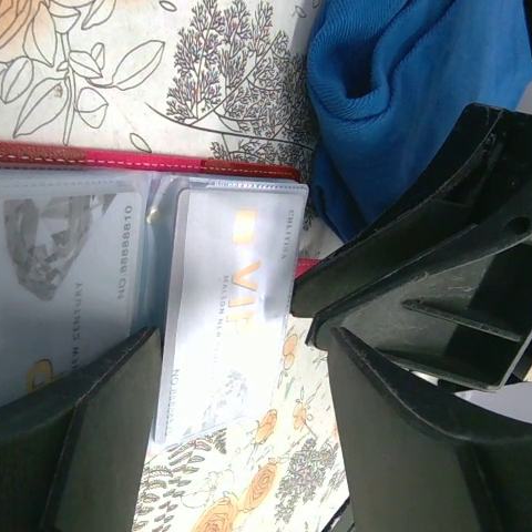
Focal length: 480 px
Hooking the blue cloth at [410, 58] and towing it rightward across the picture would take it which way, toward the centre or away from the centre?
away from the centre
To blur out the part of the blue cloth at [410, 58] for privacy, which half of the image should I blur, left or right?
right
